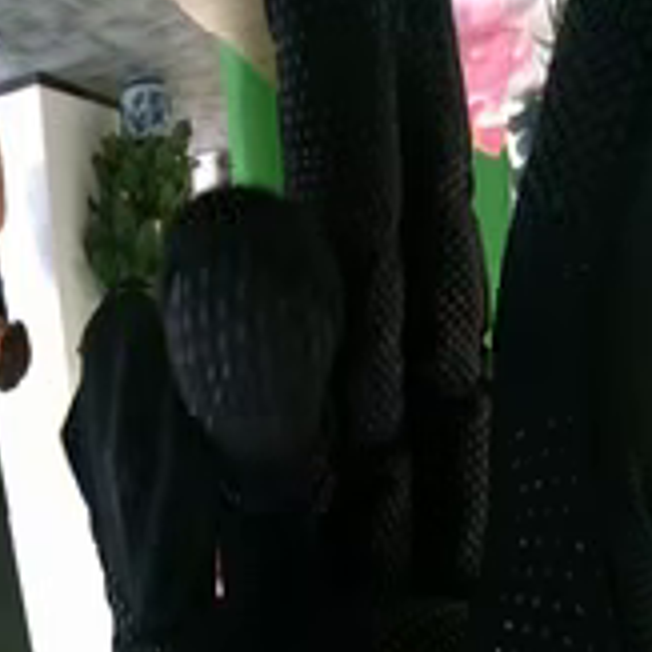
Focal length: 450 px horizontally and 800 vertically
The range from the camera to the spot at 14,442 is 2.55 meters.
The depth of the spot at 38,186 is 2.50 meters.
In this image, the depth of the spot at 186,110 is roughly 3.41 meters.
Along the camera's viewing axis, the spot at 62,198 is 2.61 meters out.
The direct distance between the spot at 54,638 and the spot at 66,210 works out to 1.42 meters.
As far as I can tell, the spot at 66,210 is 2.63 meters from the camera.
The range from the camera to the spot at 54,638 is 2.57 meters.
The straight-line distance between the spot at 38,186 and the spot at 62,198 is 0.13 meters.
